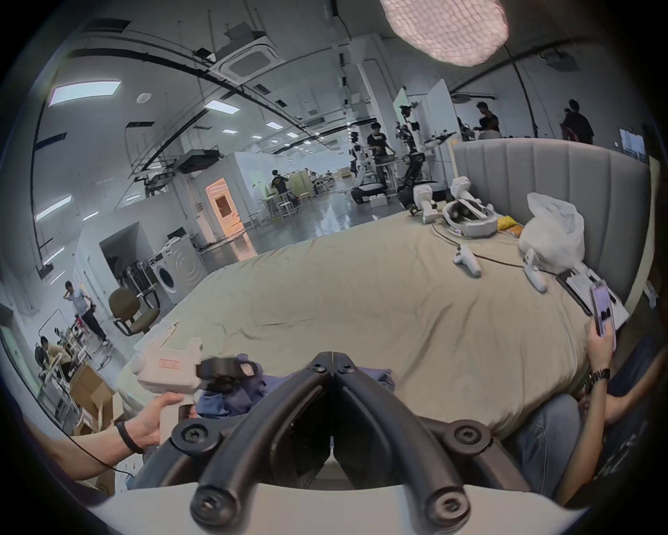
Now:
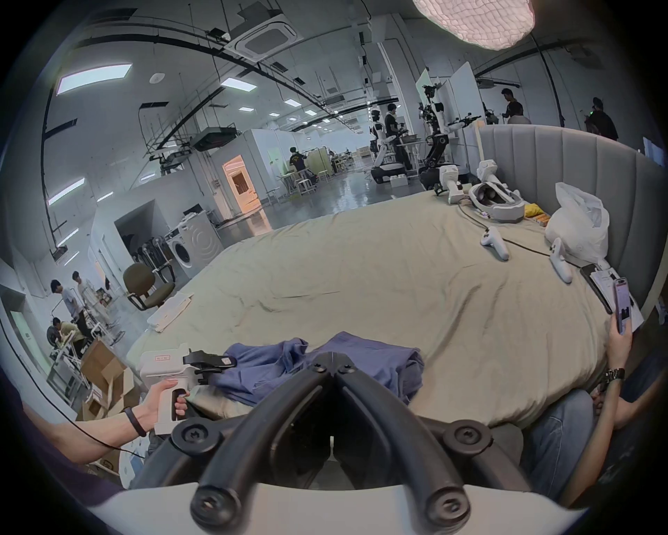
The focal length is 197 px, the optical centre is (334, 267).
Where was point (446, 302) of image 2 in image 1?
[418, 324]
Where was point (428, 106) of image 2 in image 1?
[404, 126]
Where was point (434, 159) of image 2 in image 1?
[412, 178]
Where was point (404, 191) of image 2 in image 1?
[383, 211]
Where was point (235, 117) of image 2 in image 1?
[218, 139]
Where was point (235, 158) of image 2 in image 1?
[218, 181]
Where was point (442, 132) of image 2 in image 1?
[418, 150]
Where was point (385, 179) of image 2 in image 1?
[365, 199]
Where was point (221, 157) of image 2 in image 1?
[204, 180]
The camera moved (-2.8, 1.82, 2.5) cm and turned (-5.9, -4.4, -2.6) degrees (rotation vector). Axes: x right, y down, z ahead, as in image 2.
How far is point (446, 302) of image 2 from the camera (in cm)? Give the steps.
Match in image 1: (418, 324)
Lens distortion: too large to triangulate
Estimated depth ≈ 38.4 cm
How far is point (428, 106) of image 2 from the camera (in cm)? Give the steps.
Match in image 1: (404, 126)
Lens distortion: too large to triangulate
Estimated depth ≈ 180.0 cm
